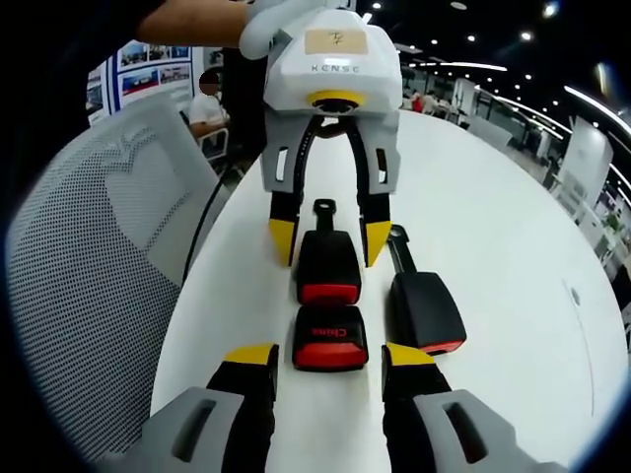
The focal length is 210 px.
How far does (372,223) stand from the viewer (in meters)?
0.169

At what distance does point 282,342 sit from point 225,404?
0.353 feet

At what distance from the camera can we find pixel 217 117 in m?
1.565

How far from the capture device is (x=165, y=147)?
7.80 inches

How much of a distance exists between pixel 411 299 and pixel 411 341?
1.38 inches

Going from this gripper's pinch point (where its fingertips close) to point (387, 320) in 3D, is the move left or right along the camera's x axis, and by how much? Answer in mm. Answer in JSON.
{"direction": "right", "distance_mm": 52}

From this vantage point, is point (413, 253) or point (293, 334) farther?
point (413, 253)

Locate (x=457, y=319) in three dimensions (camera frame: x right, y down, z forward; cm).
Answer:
(10.6, 6.0, 13.2)

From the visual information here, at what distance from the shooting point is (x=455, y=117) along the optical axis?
111.34 inches

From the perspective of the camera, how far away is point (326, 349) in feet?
0.401

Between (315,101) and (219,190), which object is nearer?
(315,101)

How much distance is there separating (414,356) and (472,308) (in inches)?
5.36

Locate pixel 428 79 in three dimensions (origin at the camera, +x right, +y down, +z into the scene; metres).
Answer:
(2.405, -3.741, 3.193)

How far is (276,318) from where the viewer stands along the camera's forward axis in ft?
0.537

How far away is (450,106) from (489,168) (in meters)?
3.867

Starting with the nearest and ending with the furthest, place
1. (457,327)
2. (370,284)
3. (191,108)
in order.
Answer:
(457,327) → (370,284) → (191,108)

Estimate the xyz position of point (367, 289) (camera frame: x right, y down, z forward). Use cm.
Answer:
(4.1, 4.2, 18.7)

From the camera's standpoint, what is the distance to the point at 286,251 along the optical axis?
181 mm

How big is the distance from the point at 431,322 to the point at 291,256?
130 mm

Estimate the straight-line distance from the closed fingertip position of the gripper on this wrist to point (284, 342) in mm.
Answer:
44

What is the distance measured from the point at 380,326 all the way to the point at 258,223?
0.179m

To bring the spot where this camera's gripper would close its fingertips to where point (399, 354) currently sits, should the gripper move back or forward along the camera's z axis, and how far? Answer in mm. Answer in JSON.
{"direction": "back", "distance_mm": 34}

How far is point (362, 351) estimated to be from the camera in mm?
123

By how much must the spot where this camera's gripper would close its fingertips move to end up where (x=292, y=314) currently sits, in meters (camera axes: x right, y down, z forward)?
(-0.029, -0.002, 0.042)

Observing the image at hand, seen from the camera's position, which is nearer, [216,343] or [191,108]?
[216,343]

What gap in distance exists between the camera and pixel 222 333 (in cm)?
15.0

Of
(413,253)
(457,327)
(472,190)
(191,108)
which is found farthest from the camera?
(191,108)
